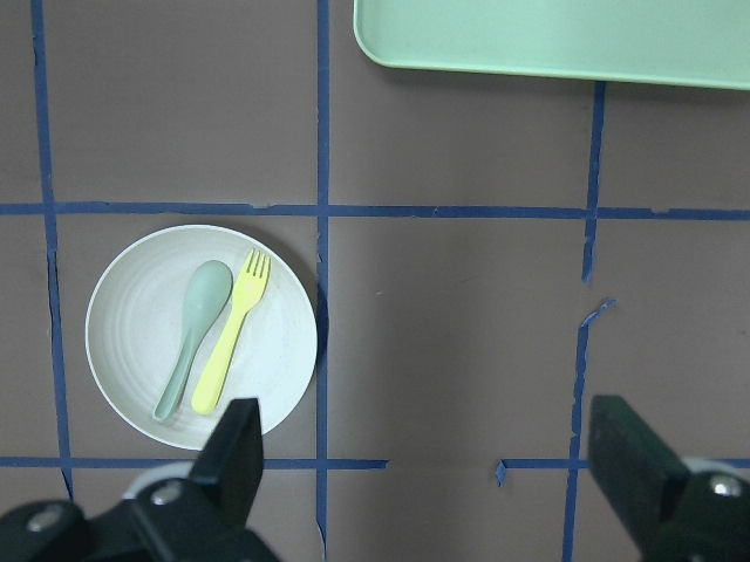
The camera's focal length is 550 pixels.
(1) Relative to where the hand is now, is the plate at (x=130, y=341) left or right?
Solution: left
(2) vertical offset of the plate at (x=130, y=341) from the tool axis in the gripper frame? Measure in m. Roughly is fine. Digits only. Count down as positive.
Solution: 0.09
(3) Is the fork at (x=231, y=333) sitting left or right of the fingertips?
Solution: left
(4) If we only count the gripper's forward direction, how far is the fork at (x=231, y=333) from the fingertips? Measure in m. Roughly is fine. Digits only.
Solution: 0.31
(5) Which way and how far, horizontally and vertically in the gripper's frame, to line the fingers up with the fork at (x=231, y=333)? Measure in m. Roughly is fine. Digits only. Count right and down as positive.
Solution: [-0.15, 0.08]
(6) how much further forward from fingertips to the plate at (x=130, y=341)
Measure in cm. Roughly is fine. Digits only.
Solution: 32
